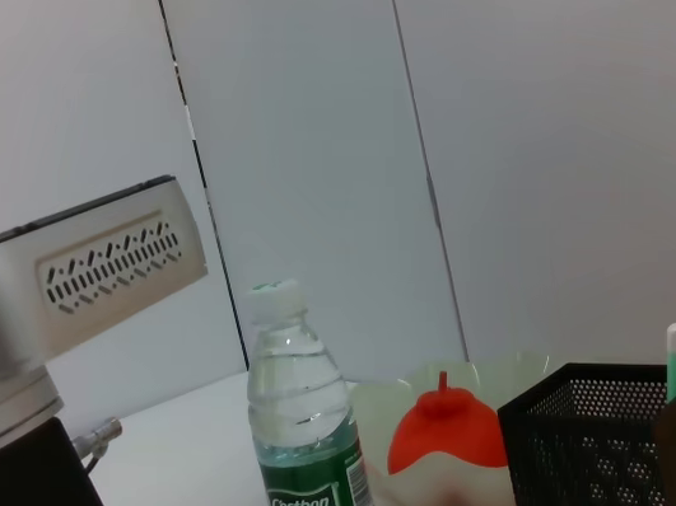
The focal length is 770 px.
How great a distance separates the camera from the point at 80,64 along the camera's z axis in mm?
916

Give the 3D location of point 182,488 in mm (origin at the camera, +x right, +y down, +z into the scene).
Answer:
(-131, 199, 656)

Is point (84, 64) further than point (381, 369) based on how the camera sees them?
Yes

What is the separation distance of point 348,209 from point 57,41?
0.406 meters

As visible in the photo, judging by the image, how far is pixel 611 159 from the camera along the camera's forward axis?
550mm

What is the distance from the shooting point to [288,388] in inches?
16.88

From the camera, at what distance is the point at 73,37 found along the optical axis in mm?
911

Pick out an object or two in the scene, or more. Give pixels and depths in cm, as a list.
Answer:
- bottle (304, 446): 42.4 cm

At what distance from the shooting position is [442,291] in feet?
2.342

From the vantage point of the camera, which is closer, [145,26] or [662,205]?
[662,205]

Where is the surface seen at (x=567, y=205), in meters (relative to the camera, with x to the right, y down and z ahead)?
(0.174, -0.036, 0.588)

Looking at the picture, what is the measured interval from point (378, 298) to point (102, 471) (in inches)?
12.45

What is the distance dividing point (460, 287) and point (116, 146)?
0.478 meters

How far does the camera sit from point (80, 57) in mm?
916

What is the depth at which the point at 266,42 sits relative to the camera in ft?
2.728

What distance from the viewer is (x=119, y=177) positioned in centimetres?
93.9

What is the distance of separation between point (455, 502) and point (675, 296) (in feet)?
0.698

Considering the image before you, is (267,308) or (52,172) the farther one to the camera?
(52,172)
